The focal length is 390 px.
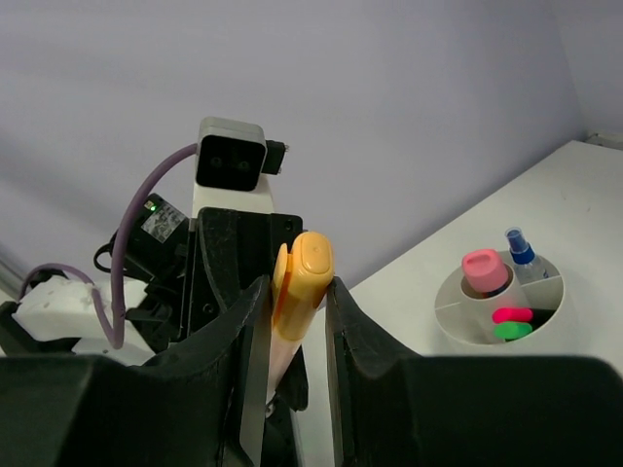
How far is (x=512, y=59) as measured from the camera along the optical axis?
672 mm

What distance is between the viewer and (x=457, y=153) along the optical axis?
2.386 feet

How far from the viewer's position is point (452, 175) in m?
0.74

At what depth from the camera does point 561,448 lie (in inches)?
1.14

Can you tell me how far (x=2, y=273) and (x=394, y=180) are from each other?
724mm

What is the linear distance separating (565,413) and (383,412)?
2.2 centimetres

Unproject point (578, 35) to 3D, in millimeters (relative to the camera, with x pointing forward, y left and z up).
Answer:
(635, -443, 335)

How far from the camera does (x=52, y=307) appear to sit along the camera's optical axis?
0.41m

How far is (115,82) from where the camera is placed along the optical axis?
577 millimetres

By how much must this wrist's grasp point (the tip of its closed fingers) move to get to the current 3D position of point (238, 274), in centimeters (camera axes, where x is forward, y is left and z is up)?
(6.7, 3.7, -0.2)

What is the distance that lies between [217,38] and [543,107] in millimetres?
599

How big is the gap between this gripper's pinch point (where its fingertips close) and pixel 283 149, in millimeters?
136

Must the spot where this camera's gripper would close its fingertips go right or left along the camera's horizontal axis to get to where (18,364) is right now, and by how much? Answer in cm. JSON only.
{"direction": "left", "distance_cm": 2.1}

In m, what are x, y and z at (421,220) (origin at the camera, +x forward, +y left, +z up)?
(0.773, -0.218, 0.032)

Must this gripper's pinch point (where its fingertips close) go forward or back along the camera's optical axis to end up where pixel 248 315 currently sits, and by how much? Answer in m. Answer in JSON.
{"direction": "back", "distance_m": 0.047}

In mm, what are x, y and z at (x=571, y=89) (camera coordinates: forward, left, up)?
(713, -485, 275)

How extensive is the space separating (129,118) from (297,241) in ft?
1.89

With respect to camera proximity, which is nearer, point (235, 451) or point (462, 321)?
point (235, 451)

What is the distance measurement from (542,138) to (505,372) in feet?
2.81

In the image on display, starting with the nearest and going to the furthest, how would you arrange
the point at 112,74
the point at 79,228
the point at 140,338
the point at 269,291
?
the point at 269,291 < the point at 140,338 < the point at 112,74 < the point at 79,228

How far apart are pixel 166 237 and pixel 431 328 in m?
0.43

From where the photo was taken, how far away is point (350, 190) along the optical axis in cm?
72.1

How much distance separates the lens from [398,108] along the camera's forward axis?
2.208ft

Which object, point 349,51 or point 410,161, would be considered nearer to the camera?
point 349,51

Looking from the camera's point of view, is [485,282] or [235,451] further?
[485,282]

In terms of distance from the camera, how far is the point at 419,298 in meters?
0.64

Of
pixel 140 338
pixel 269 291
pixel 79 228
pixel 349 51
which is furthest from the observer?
pixel 79 228
